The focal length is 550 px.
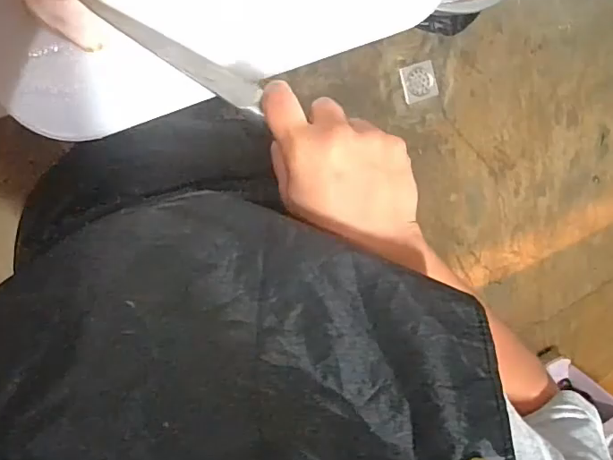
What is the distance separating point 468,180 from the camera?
1.428 m

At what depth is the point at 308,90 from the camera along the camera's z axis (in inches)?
48.15

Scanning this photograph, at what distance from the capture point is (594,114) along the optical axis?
4.849ft

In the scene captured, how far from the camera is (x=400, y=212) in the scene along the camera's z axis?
1.043ft

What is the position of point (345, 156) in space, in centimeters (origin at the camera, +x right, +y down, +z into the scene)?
(2.2, -4.1, 30.6)

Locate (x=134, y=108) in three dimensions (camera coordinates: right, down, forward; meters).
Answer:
(-0.121, -0.085, 0.366)

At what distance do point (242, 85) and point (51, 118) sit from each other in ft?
0.465

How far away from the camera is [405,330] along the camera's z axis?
24.4cm

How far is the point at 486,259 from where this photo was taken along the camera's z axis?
1521mm

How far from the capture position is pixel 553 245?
1.566 metres

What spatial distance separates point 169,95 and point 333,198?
0.499 feet

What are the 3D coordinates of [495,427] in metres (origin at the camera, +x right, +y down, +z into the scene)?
(0.082, 0.085, 0.212)

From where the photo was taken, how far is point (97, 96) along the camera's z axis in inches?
13.99

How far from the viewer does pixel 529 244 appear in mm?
1542
